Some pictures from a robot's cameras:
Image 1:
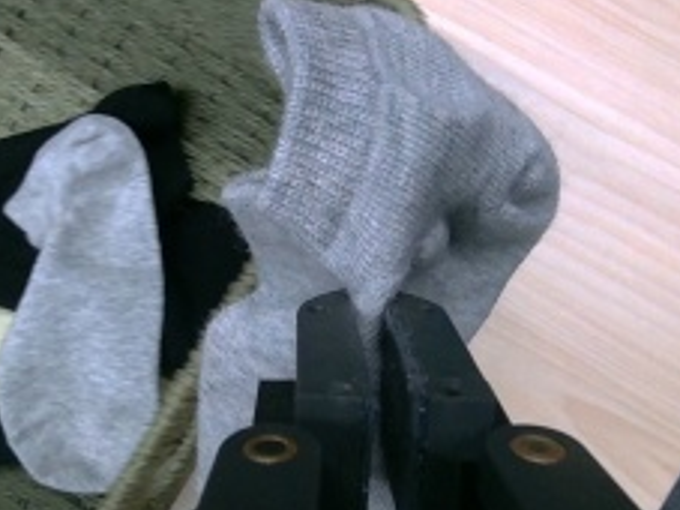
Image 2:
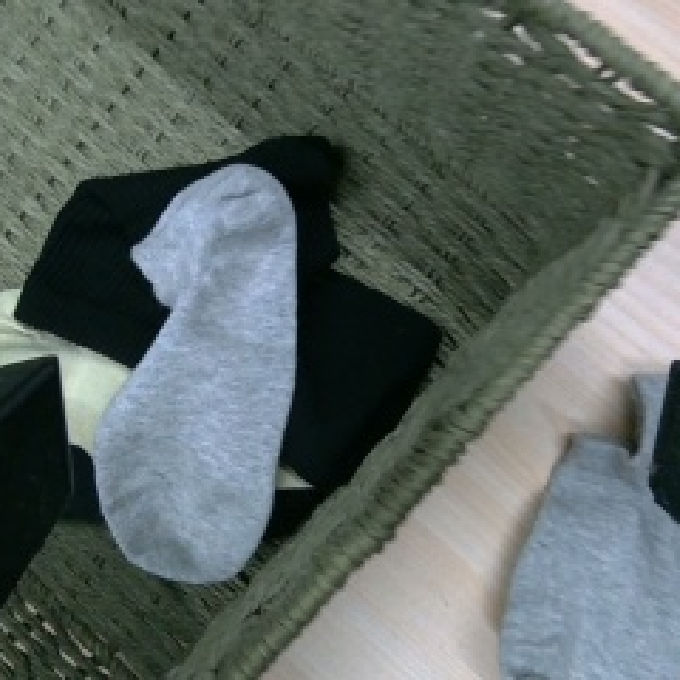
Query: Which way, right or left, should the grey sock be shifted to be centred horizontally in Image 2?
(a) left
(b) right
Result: b
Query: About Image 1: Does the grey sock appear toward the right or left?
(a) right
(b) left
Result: b
